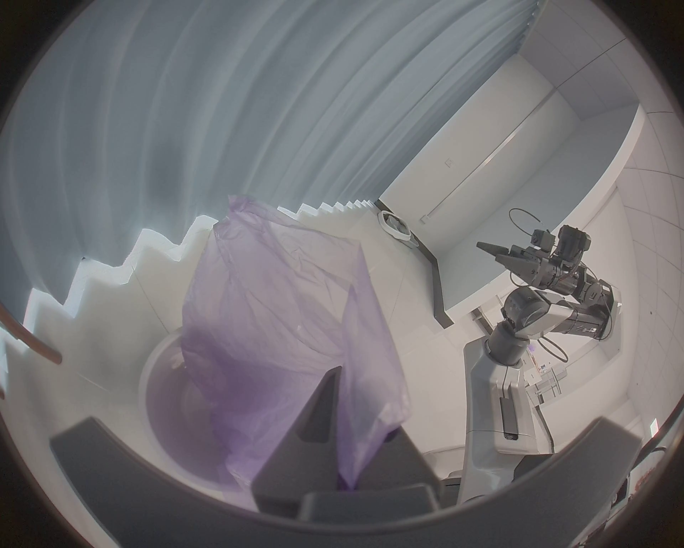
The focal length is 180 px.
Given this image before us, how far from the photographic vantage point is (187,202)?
367mm

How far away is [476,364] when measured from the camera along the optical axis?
0.308 meters

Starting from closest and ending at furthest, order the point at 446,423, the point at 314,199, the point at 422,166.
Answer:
the point at 446,423
the point at 314,199
the point at 422,166

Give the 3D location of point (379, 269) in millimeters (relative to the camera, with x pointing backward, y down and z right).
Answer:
(-1208, -37, 252)

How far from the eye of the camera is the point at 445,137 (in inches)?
60.30

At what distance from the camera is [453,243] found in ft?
6.383

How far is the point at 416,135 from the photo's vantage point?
1280mm

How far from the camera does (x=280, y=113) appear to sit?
0.369m

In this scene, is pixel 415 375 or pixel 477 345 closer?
pixel 477 345

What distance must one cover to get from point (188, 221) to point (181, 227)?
0.044 meters

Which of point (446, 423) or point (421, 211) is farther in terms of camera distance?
point (421, 211)

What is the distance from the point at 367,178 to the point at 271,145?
0.978 meters

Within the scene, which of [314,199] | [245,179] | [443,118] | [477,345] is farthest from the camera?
[443,118]

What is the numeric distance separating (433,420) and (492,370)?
62.9cm

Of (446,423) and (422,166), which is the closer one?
(446,423)

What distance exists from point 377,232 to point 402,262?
1.134ft

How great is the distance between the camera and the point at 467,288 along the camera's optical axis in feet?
3.883

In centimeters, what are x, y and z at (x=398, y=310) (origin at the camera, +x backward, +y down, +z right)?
(-103.0, 20.9, 33.1)

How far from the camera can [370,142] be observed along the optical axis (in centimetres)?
90.3

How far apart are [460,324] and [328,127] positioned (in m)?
1.849

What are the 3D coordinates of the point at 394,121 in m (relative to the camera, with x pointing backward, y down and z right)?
(-0.858, -0.887, 0.310)

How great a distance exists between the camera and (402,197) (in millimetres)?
2001

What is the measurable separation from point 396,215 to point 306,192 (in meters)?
1.520
